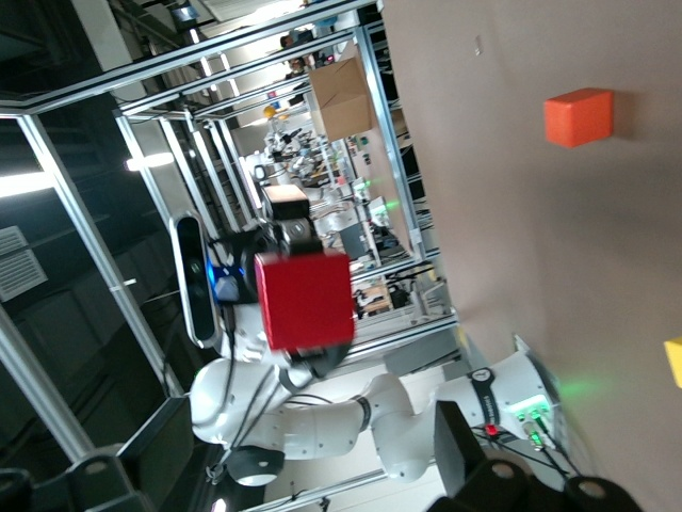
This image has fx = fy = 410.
What's the approach-axis offset to the block from the fingertips? -> roughly 75 mm
Should the TCP slide left or right to align with the block? -> left
wrist cam: the block above or below the jaws' center line, how far -> up by 27 mm
